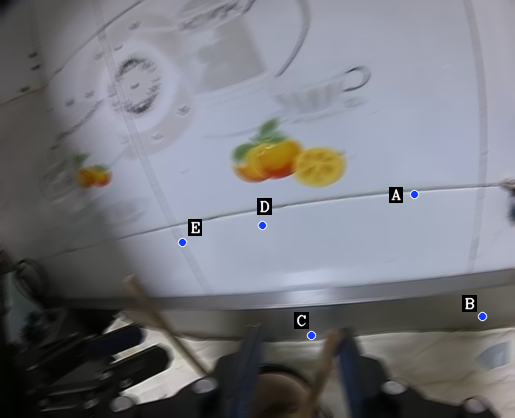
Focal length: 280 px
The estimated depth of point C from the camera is 0.312 meters.
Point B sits 0.230 meters from the camera.
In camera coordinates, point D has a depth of 0.286 meters.
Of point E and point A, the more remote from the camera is point E.
